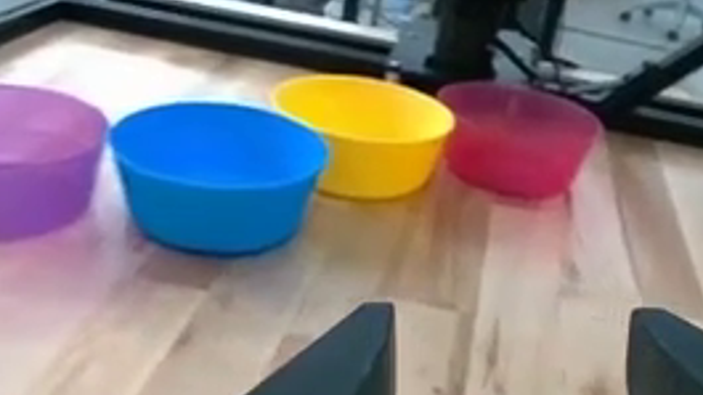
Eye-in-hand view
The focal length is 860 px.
Teleop here, how wide is the blue bowl near [221, 163] so I can set the jaws?
(A) 47 mm (B) 101 mm

B

Give an estimate of the distance between the blue bowl near [221, 163] and the yellow bowl near [372, 163].
(A) 94 mm (B) 181 mm

A

What's the camera's distance to the yellow bowl near [372, 163]?
(A) 543 mm (B) 256 mm

A

